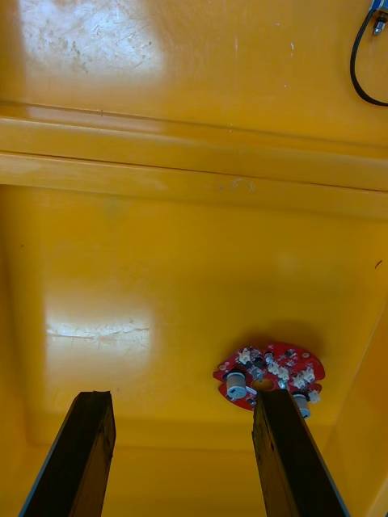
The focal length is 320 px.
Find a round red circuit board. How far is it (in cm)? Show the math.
Location: (293, 368)
Opposite edges: (221, 382), (323, 368)
Size in pixels = sqrt((323 - 221)^2 + (382 - 368)^2) = 103 px
Actual size ≈ 8.7 cm
Distance from the camera = focal length * actual size / size in pixels = 320 * 8.7 / 103 = 27.0 cm
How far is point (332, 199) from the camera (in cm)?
15.7
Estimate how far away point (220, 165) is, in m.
0.15
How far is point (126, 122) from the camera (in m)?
0.19
